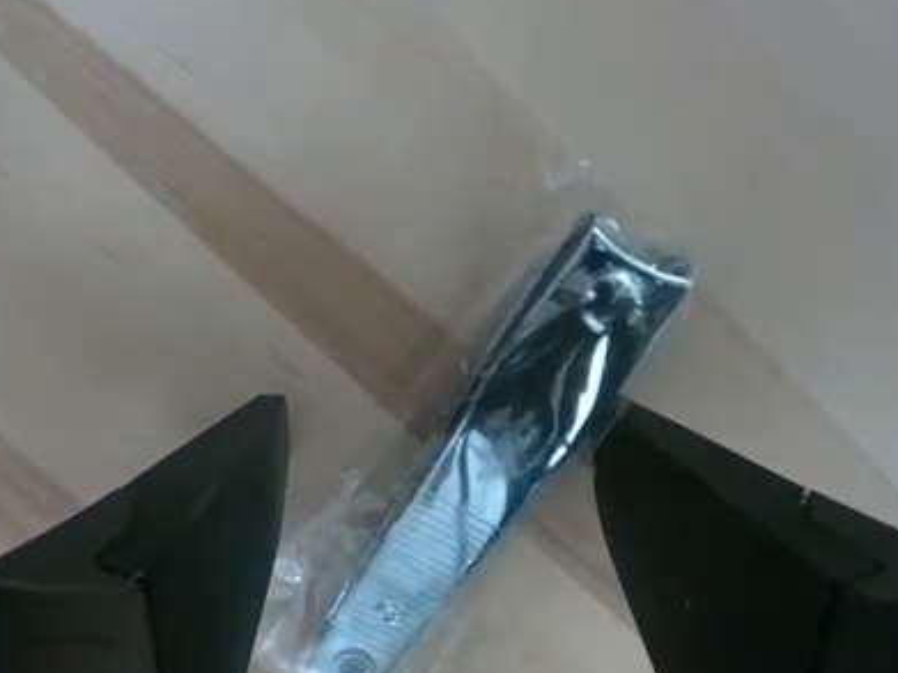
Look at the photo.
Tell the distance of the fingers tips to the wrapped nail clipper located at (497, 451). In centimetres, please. 1.0 centimetres
